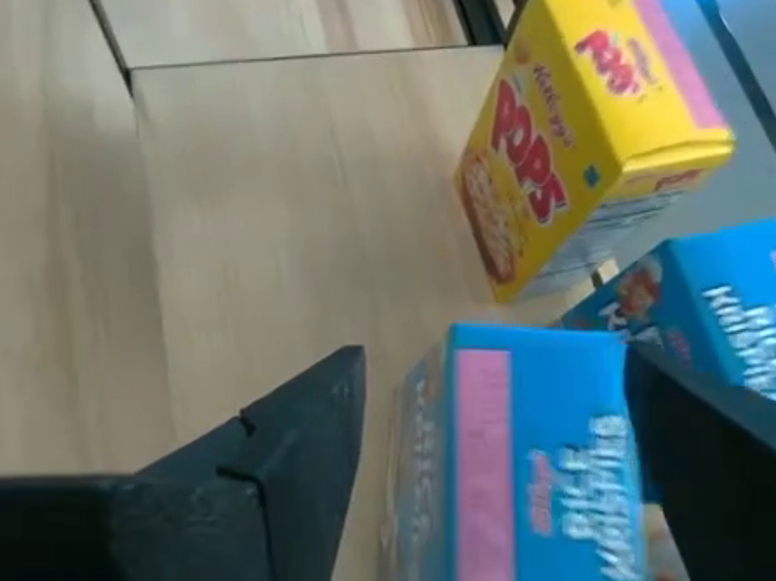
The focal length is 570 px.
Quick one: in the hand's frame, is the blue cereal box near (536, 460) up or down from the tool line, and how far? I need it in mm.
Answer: down by 25mm
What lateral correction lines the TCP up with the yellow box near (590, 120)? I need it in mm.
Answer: right by 31mm
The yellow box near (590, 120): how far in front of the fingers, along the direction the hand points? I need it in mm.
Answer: 78mm
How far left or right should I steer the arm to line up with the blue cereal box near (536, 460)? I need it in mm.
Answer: right by 8mm
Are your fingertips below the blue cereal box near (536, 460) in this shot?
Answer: no
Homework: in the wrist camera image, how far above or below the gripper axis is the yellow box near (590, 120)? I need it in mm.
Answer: up by 38mm
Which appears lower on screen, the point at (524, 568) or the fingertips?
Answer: the point at (524, 568)
